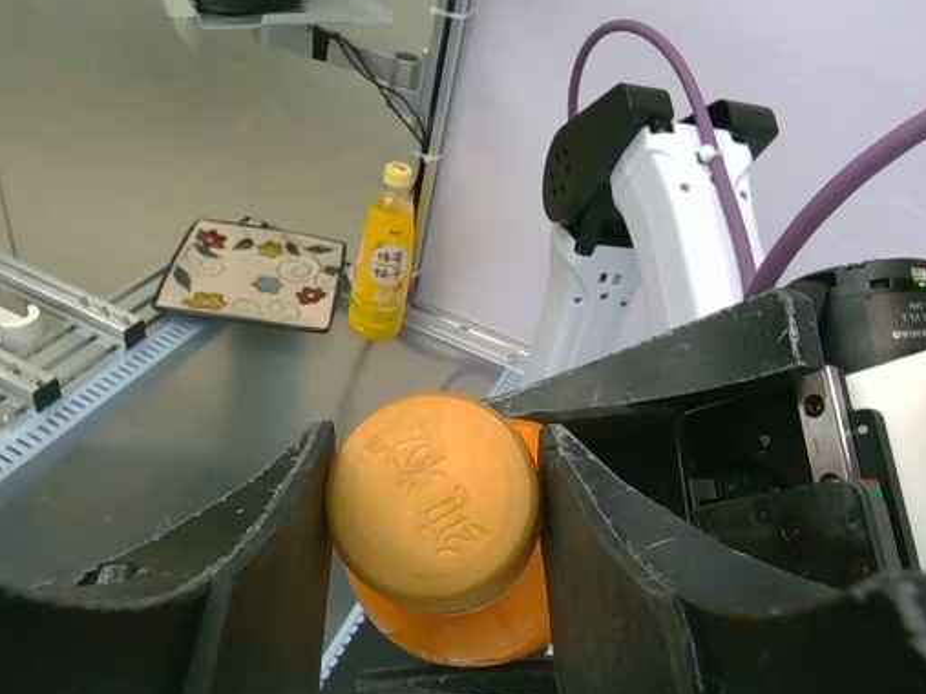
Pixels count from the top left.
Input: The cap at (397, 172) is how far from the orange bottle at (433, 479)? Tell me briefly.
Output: Looks like 69.2 cm.
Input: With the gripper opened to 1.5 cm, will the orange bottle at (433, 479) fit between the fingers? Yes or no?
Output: no
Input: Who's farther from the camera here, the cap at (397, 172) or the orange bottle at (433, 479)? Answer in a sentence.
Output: I'd go with the cap.
